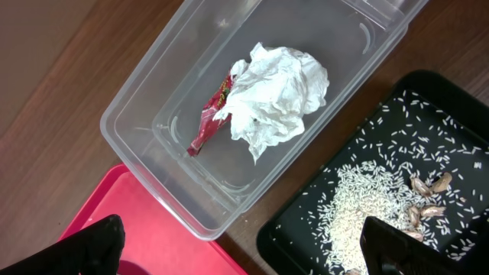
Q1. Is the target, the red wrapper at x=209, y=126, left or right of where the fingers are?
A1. left

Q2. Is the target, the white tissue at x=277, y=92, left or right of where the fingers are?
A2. right

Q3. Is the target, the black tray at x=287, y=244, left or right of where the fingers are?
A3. right

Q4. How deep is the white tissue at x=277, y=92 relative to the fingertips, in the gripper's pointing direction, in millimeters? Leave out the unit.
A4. 216

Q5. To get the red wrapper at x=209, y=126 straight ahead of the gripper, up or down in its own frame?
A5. down

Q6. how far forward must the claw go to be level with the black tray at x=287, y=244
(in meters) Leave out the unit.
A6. 0.157

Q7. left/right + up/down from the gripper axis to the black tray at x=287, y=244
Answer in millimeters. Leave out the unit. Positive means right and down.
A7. 57, 184

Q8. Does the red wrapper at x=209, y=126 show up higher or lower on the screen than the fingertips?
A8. higher

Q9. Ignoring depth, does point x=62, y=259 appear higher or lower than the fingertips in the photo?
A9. lower

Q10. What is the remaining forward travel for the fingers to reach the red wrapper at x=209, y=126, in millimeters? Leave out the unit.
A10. 233

